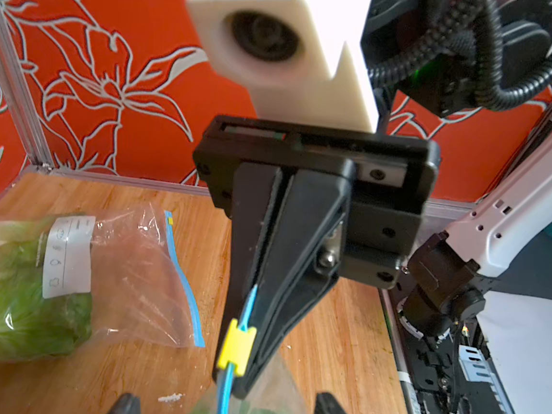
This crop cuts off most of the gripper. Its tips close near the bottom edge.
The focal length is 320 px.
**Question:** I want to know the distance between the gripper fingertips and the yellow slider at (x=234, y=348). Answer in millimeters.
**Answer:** ~17 mm.

